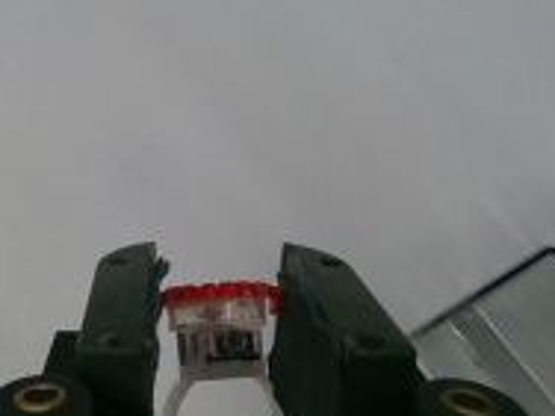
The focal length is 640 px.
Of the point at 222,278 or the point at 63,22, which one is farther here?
the point at 63,22

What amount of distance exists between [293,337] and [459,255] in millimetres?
140

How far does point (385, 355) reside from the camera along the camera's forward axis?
75 millimetres

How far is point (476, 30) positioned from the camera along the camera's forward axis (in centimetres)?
25.8

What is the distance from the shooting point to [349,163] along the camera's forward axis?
23.2 centimetres

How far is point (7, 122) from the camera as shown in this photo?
231 millimetres

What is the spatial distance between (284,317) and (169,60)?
173mm

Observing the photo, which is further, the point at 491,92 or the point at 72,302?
the point at 491,92

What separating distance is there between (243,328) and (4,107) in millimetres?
183

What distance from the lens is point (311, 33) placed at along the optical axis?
0.255m

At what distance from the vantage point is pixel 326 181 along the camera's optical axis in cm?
22.8

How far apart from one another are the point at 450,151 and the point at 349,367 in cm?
17.3

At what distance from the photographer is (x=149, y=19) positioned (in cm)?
25.4

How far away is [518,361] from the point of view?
0.684 feet

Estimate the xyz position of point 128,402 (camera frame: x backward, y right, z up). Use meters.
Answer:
(-0.069, -0.017, -0.022)

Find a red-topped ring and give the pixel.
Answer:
(216, 337)

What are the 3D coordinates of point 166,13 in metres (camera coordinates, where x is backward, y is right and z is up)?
(-0.256, -0.045, 0.077)

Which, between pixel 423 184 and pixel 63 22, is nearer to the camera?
pixel 423 184
